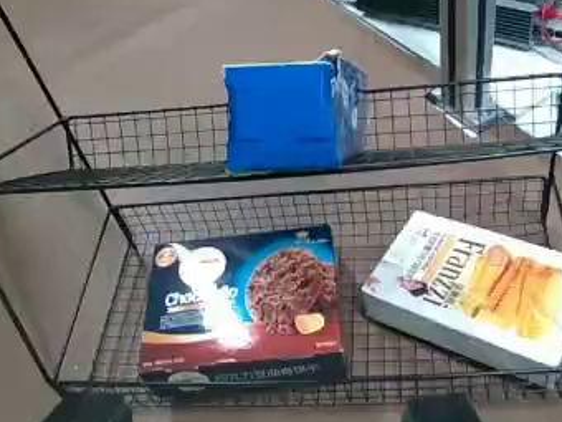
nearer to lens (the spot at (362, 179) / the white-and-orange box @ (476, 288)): white-and-orange box @ (476, 288)
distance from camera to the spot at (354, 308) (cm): 54.9
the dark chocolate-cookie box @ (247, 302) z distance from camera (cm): 50.9
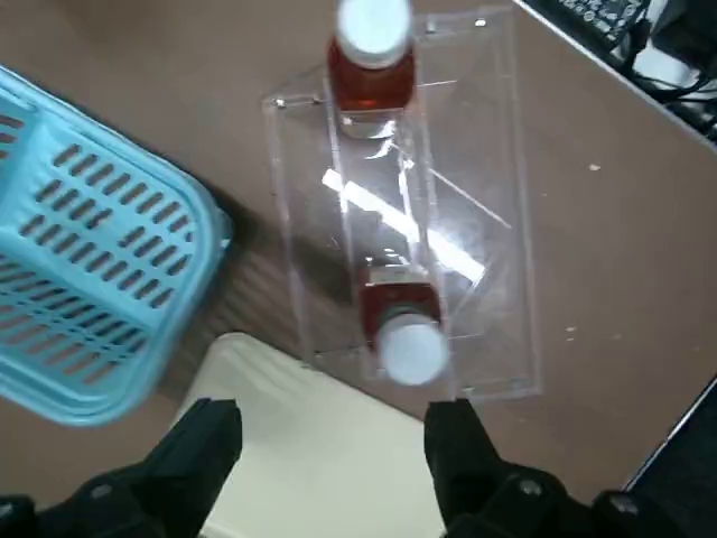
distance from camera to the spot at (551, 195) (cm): 51.6
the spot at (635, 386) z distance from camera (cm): 54.7
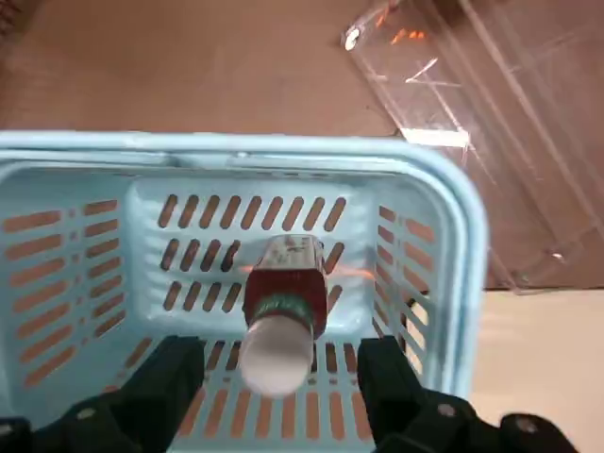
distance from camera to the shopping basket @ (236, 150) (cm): 19.7
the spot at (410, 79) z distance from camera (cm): 35.5
